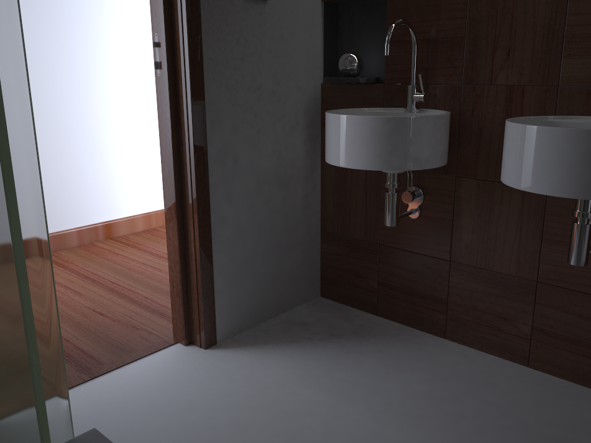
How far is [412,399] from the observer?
173cm

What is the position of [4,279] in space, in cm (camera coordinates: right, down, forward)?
(-40, 8, 76)

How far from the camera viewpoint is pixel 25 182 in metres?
0.75

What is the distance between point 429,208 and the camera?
204 cm

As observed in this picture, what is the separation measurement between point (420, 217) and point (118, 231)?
2.10 meters

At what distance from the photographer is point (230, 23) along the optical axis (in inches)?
74.2

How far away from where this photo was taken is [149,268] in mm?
2912

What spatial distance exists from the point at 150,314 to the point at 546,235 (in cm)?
158

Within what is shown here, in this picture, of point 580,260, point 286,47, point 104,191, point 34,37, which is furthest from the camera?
point 104,191

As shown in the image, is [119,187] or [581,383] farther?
[119,187]

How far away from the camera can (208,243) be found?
198 centimetres

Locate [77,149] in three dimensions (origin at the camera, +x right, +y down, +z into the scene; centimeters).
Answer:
(-126, -42, 321)

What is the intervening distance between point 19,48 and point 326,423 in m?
1.30

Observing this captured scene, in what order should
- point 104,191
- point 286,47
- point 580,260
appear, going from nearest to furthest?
1. point 580,260
2. point 286,47
3. point 104,191

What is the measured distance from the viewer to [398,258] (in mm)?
2189

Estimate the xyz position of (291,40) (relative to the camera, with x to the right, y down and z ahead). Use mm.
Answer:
(-14, -699, 2115)

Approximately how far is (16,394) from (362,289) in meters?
1.70

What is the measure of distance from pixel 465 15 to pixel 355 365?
1247 millimetres

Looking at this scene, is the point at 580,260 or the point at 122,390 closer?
the point at 580,260

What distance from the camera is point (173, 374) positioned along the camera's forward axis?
1895mm

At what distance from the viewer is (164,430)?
1.60 metres

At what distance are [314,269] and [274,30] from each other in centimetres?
103

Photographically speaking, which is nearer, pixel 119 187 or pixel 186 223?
pixel 186 223
